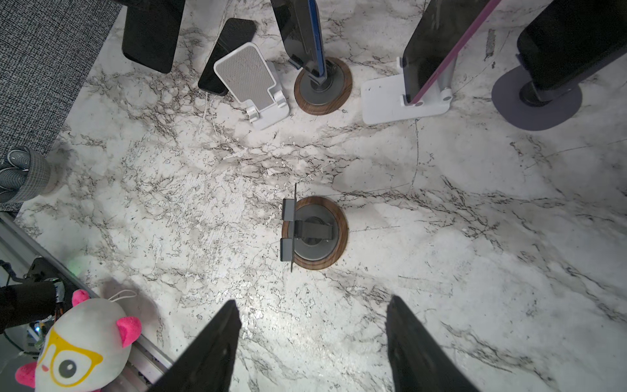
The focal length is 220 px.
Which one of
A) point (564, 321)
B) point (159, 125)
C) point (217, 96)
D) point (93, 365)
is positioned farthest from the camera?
point (159, 125)

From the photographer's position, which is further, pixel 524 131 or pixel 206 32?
pixel 206 32

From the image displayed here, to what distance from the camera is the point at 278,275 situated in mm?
311

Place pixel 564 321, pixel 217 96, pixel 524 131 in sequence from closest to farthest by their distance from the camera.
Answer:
pixel 564 321, pixel 524 131, pixel 217 96

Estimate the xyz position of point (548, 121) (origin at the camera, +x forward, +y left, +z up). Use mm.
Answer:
(258, -287, 72)

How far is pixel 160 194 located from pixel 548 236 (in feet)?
1.81

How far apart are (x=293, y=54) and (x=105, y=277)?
0.48 meters

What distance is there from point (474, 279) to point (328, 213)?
0.590ft

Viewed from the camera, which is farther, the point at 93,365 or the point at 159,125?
the point at 159,125

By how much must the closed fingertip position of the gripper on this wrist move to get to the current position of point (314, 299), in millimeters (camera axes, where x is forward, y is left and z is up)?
(196, -15, -89)

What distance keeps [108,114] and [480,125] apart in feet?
2.29

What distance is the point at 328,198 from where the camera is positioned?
12.35 inches

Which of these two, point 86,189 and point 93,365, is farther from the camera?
point 86,189

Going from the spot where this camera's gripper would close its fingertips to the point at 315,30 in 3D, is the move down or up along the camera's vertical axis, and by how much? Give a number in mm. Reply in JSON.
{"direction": "up", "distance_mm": 206}

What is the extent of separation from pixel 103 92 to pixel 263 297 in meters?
0.58

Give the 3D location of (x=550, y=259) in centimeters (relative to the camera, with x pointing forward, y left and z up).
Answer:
(23.3, -26.2, -7.2)

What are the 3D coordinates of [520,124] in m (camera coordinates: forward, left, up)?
(0.266, -0.262, 0.071)

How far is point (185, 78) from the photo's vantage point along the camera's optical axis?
1.460ft

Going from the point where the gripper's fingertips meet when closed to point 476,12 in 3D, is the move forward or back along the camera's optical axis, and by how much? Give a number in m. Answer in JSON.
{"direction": "forward", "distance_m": 0.067}

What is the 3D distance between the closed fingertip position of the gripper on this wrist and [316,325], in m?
0.22

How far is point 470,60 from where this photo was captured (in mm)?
298

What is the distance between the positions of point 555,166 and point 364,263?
239 mm

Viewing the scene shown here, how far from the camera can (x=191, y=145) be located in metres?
0.40

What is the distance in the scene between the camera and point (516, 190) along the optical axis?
25.4cm

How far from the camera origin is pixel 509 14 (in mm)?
296

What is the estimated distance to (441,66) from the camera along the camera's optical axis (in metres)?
0.21

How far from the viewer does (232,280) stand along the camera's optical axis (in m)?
0.33
